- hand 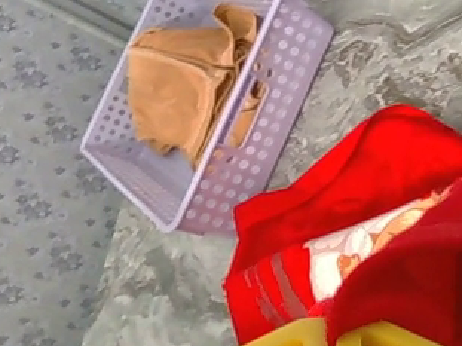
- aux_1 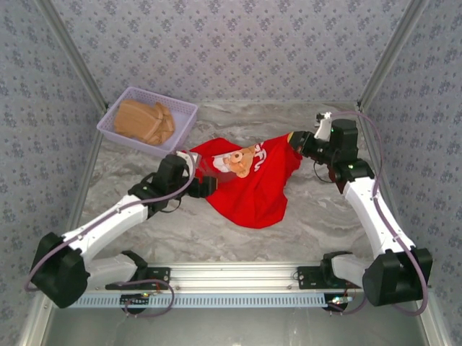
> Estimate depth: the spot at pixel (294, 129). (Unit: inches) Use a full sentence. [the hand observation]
The distance from the camera to the spot at pixel (294, 129) comes out to 22.6 inches.
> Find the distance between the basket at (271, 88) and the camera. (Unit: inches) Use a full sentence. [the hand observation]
The distance from the camera to the basket at (271, 88) is 21.5 inches.
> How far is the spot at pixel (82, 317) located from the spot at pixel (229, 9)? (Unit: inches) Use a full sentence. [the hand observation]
The 3D distance between the spot at pixel (82, 317) and the spot at pixel (229, 9) comes to 19.0 inches.
